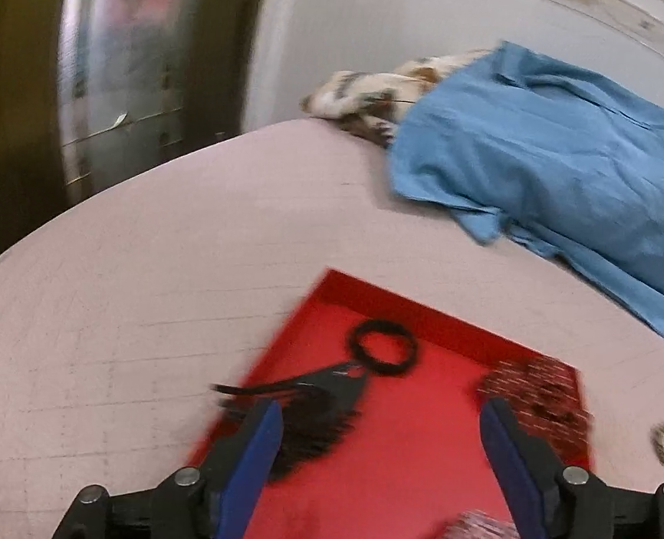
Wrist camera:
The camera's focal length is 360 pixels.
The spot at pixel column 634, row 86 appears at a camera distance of 54.7 cm.
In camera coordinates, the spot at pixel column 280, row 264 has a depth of 34.9 cm.
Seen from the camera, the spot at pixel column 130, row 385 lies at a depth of 21.0 cm.
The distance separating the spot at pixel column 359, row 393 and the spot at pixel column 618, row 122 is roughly 74.9 cm.
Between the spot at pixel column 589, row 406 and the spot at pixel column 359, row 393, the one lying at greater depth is the spot at pixel column 589, row 406.
